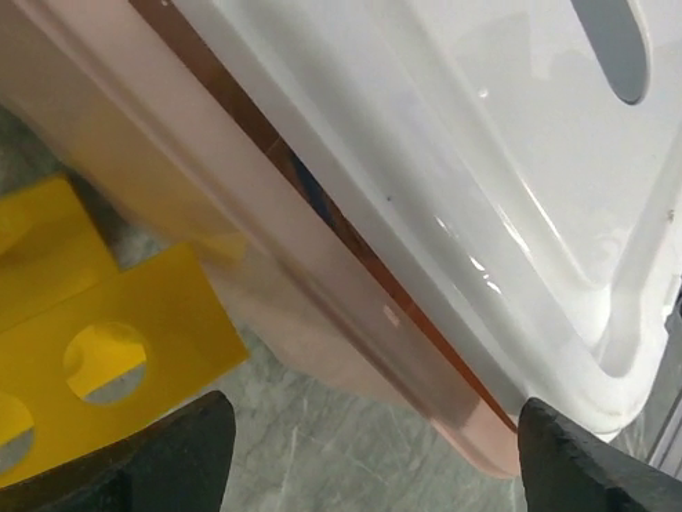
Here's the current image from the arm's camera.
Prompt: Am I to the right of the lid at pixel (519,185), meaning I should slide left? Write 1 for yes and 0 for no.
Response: 0

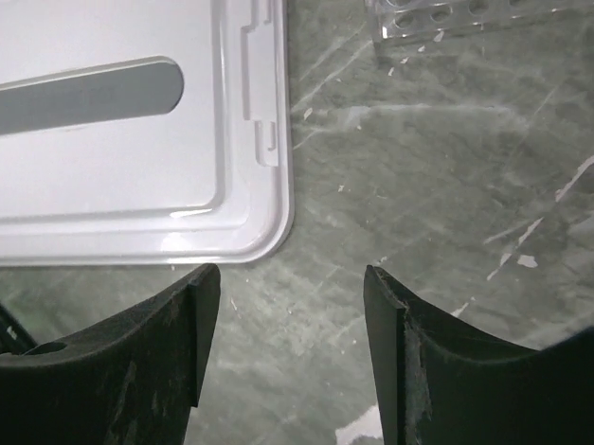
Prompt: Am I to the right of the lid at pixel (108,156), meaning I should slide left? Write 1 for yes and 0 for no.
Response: 1

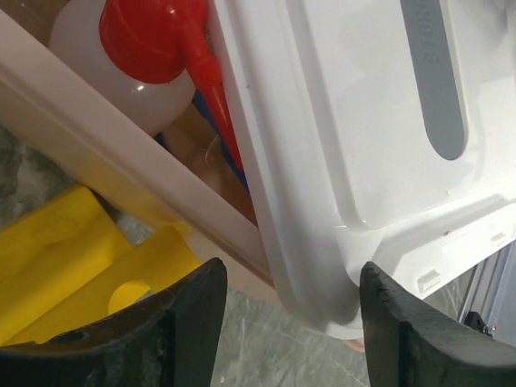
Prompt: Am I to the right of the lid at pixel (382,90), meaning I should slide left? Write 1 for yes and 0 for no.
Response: 0

